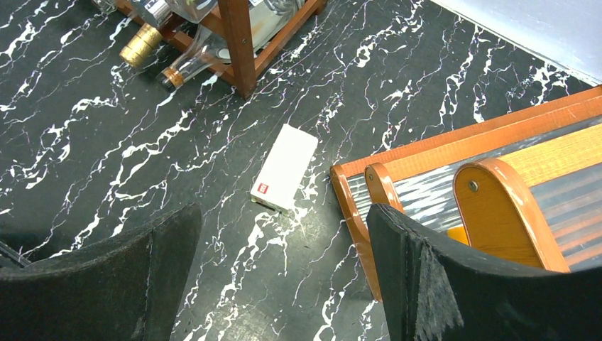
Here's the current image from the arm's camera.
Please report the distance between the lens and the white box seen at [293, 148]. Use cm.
I'd estimate 42.5 centimetres.
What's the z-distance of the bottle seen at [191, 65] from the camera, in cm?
Roughly 42.9 centimetres from the viewpoint.
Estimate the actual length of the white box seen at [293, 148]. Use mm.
Approximately 114 millimetres.
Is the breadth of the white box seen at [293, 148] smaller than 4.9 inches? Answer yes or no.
yes
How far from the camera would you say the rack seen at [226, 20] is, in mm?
It's about 324 millimetres away.
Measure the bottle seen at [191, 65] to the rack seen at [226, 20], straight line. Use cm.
I get 13.0 centimetres.
